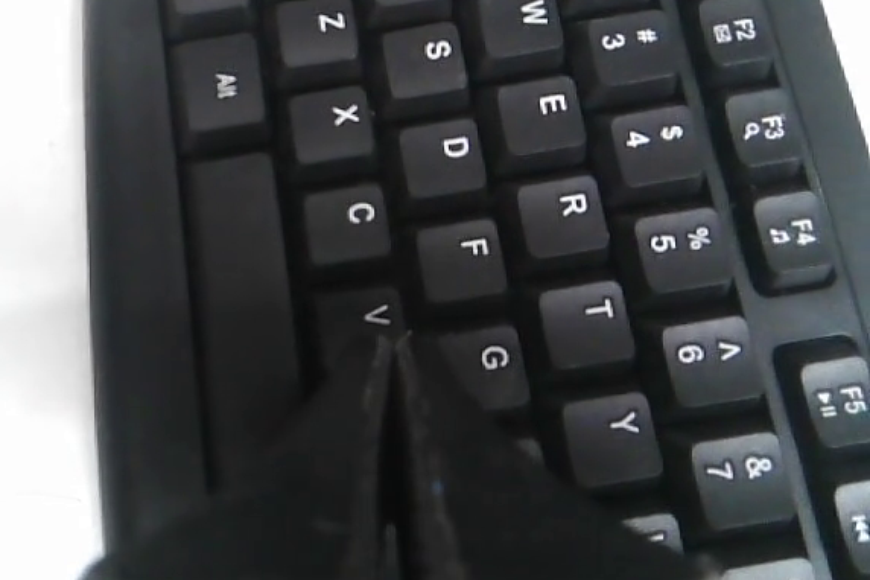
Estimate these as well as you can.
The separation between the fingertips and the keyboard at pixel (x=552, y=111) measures 6.3 cm.
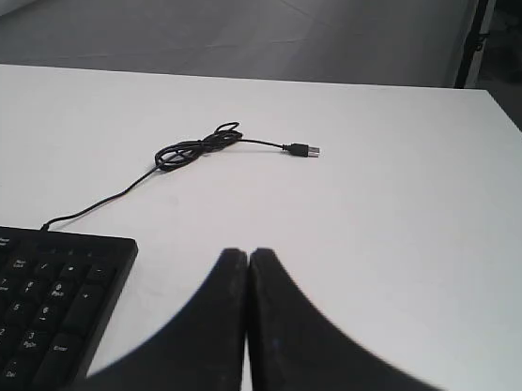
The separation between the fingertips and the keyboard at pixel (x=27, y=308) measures 22.4 cm.
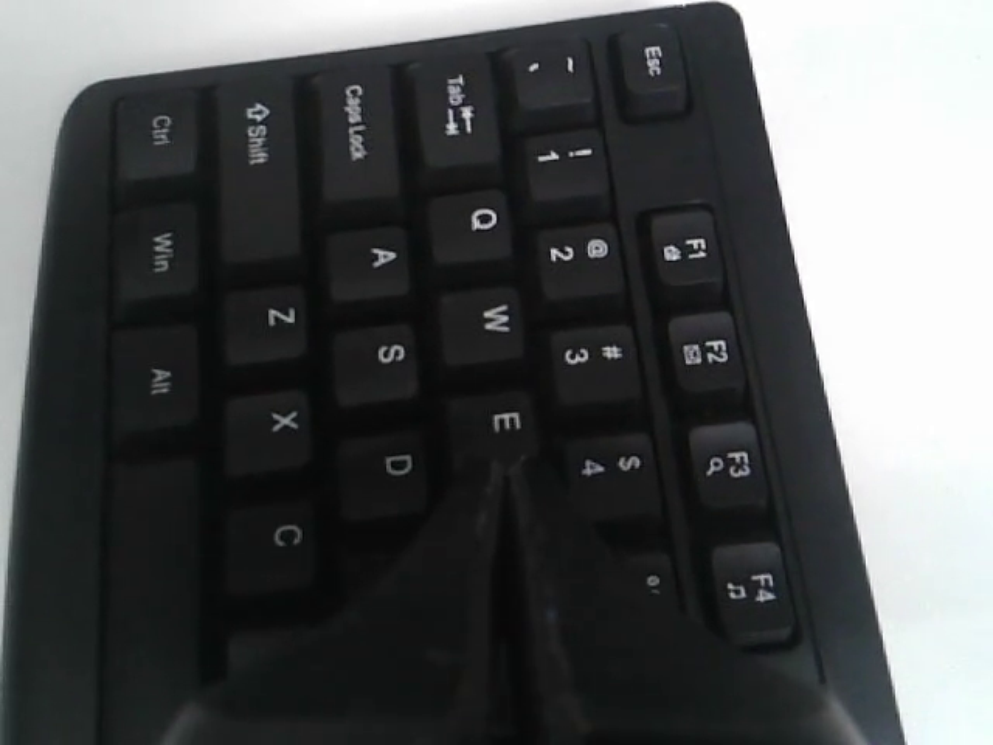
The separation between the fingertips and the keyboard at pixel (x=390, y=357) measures 3.9 cm.
